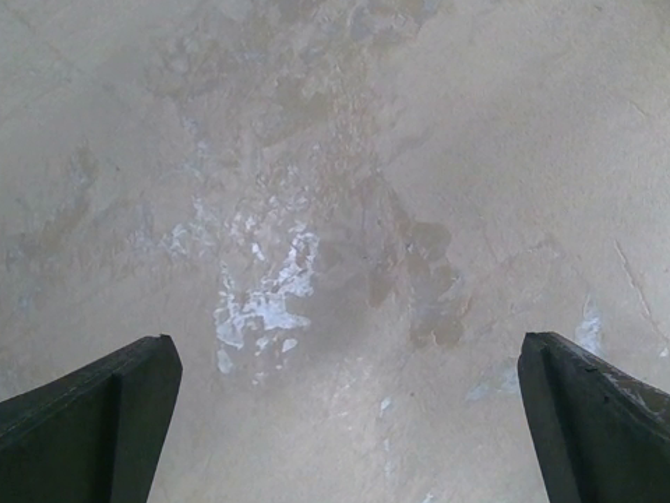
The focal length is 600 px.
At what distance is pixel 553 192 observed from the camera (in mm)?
265

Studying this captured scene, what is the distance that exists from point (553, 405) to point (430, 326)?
0.145 m

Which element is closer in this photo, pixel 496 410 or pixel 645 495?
pixel 645 495

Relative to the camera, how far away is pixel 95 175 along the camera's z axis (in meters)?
0.304

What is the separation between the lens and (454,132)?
27.3cm

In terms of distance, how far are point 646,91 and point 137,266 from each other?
252mm

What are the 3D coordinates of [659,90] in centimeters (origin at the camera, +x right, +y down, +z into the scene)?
(14.6, -7.2, 25.7)

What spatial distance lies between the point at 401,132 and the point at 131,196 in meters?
0.135

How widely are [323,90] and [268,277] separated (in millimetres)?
92

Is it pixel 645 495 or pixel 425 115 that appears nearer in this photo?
pixel 645 495

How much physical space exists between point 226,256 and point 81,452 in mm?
188

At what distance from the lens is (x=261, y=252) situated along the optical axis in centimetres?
28.8

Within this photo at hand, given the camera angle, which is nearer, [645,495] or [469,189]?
[645,495]

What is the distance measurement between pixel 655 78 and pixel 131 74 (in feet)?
0.812

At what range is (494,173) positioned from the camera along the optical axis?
269 mm

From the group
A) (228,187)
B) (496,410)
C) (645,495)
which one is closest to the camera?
(645,495)

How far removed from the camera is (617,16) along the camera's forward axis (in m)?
0.260

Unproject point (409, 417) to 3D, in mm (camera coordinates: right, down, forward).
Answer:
(35, 76, 275)

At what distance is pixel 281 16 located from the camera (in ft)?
0.947

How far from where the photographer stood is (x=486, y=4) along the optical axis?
0.271m

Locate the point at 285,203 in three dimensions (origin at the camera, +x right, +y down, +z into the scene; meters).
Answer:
(-0.023, -0.023, 0.287)

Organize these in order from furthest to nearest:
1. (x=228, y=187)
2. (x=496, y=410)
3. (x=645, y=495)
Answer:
(x=228, y=187) → (x=496, y=410) → (x=645, y=495)

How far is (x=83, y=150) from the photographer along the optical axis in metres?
0.305
